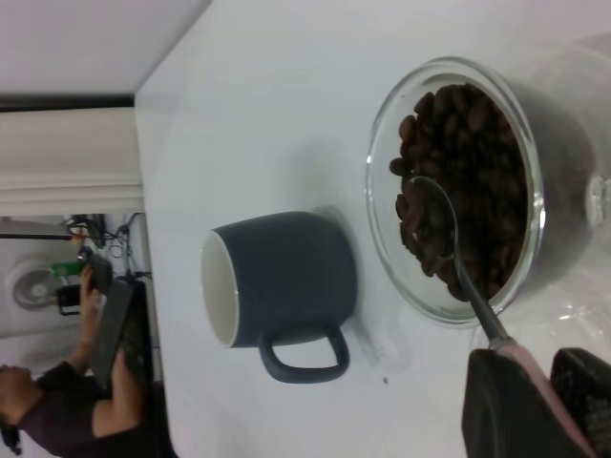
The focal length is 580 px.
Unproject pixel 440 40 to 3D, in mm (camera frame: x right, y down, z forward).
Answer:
(72, -99, 300)

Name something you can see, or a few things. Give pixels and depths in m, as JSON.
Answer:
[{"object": "coffee beans", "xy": [468, 192], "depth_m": 0.203}]

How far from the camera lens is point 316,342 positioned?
460mm

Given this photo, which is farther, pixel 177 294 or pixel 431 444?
pixel 177 294

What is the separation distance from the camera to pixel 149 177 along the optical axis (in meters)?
0.918

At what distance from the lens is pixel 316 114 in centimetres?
42.1

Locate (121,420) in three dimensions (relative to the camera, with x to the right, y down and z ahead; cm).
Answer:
(-55.4, 57.9, 181.9)

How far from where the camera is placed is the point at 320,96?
16.25 inches

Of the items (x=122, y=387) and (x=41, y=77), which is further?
(x=122, y=387)

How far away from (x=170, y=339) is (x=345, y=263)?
58.8 cm

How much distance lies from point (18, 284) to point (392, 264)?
8.825 feet

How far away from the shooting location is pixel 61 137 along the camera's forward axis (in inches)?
36.59

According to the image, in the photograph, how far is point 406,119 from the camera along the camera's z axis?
0.739ft

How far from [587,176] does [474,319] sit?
81 mm

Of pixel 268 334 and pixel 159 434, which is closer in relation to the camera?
pixel 268 334

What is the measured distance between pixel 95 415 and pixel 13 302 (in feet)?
3.267

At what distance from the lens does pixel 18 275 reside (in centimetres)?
258.3

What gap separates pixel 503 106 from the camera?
7.04 inches
